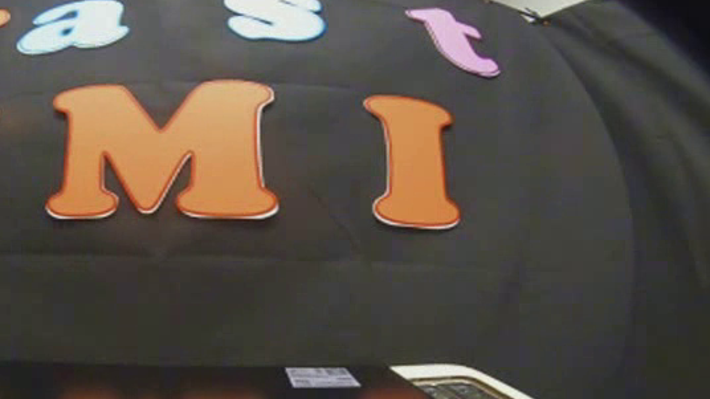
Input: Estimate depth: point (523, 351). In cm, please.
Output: 73.8 centimeters
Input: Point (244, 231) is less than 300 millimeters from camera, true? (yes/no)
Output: no
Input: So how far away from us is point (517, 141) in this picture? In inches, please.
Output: 32.4 inches
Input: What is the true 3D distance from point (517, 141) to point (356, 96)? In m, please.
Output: 0.338 meters
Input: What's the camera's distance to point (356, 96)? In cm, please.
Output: 72.8 centimeters
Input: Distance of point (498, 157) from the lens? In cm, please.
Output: 79.6 centimeters
